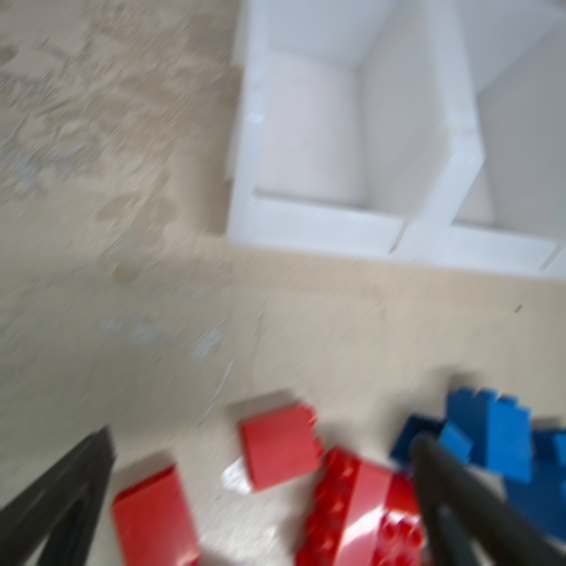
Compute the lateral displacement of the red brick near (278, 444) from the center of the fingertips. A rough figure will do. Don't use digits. right one centimetre
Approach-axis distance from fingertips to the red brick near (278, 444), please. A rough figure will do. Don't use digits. five centimetres
